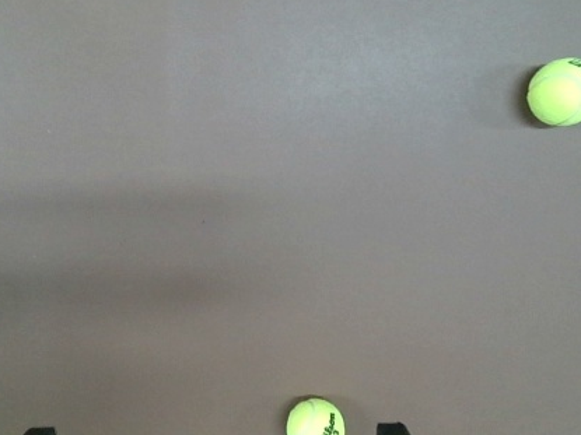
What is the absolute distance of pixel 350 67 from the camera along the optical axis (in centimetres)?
59.3

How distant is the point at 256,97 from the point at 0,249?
35.1cm

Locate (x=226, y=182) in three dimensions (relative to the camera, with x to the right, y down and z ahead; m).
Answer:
(-0.074, -0.039, 0.612)

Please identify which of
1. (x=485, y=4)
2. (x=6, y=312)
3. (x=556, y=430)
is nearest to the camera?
(x=485, y=4)

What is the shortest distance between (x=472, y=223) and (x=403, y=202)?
0.08m

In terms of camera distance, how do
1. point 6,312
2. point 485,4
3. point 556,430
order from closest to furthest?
point 485,4
point 6,312
point 556,430

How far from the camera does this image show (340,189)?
0.62 m

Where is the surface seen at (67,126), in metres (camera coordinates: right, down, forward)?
(-0.250, -0.102, 0.595)

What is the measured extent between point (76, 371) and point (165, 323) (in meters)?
0.13

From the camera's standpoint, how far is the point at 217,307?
2.095 ft

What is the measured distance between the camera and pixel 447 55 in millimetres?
594

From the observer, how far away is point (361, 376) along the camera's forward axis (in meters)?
0.66

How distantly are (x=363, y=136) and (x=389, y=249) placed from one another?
13.3cm

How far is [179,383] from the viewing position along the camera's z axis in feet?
2.15

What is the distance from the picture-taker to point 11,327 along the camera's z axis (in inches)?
25.05

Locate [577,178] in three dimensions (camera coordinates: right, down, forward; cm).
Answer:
(31.8, -4.3, 62.3)

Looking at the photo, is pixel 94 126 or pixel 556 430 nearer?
pixel 94 126

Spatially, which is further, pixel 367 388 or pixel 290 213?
pixel 367 388

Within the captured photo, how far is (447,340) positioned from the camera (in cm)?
65.4

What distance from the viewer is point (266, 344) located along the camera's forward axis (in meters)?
0.65

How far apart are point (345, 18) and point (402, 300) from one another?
32.2 centimetres

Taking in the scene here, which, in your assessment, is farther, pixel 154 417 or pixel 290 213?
pixel 154 417

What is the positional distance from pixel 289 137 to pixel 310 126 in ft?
0.09
